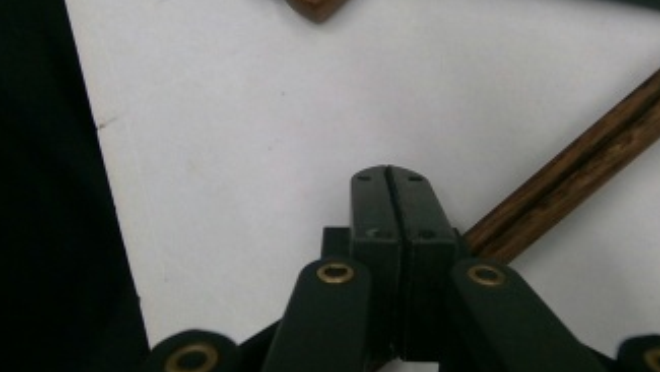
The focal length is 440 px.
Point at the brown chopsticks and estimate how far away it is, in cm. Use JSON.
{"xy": [620, 143], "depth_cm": 10.7}
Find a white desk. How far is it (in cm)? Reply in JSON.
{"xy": [246, 129], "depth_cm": 12.2}
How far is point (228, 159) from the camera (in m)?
0.119
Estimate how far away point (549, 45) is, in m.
0.123
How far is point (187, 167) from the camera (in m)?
0.119
